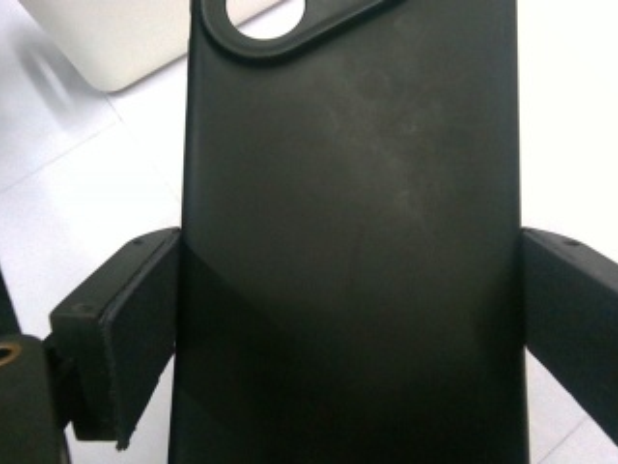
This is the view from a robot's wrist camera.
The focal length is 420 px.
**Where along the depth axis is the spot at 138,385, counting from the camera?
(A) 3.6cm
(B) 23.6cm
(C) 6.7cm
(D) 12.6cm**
C

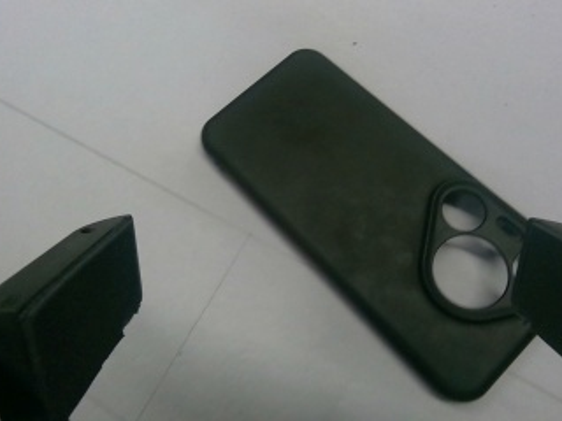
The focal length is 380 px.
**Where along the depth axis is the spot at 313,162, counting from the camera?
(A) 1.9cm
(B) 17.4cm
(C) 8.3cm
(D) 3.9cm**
B

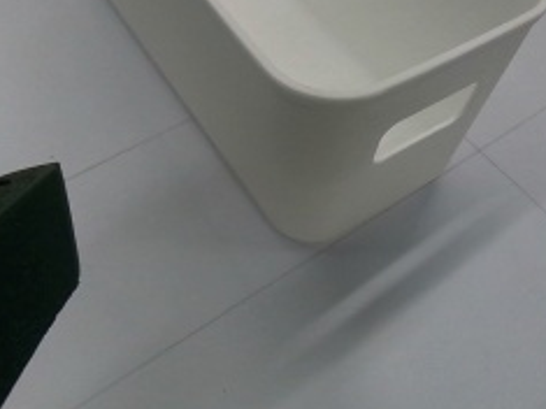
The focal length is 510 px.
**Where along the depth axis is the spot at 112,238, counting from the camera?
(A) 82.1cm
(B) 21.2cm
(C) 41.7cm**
B

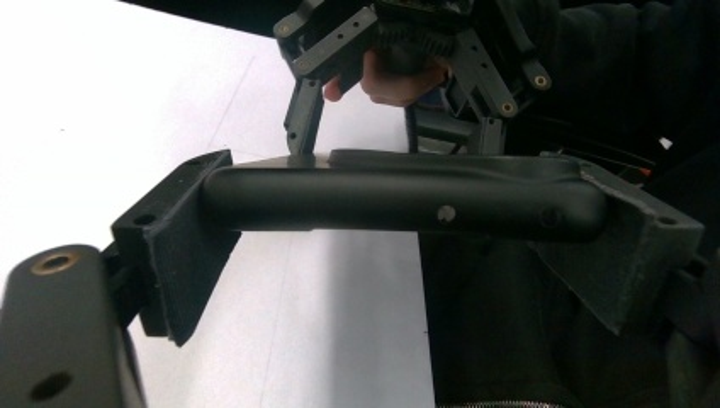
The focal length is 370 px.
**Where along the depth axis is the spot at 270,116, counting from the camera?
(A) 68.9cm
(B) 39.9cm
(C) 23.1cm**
B

